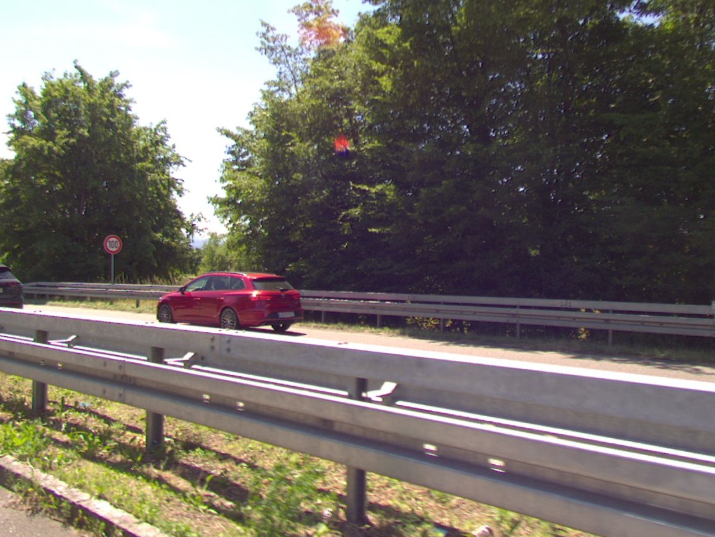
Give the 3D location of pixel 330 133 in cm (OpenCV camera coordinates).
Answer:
(-90, -433, 2129)

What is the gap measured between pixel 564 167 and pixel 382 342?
660cm

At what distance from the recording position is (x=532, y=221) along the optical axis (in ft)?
56.4

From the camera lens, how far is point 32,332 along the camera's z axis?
17.5m

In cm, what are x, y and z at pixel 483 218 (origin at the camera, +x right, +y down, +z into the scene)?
(332, -128, 1703)

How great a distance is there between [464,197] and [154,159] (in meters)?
23.0

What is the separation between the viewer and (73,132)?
3353 centimetres

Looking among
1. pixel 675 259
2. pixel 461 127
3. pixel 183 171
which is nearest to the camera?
pixel 675 259

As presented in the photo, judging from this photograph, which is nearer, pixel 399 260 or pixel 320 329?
pixel 320 329

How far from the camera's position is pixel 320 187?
70.7ft

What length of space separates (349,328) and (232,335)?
3.12 m

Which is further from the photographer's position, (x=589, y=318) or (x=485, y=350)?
(x=589, y=318)

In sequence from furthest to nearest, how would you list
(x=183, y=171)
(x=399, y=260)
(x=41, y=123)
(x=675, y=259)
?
(x=183, y=171), (x=41, y=123), (x=399, y=260), (x=675, y=259)

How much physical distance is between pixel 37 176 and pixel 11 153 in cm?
222

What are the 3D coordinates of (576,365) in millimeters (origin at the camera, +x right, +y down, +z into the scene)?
(3754, 1610, 11149)

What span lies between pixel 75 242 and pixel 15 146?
8330 millimetres

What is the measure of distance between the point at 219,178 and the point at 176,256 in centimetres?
1522

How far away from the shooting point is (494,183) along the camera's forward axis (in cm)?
1809

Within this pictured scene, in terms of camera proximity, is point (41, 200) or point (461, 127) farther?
point (41, 200)

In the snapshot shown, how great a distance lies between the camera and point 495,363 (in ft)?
36.9

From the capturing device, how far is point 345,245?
19.4m

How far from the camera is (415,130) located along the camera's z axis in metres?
16.5

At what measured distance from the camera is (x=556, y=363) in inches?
449
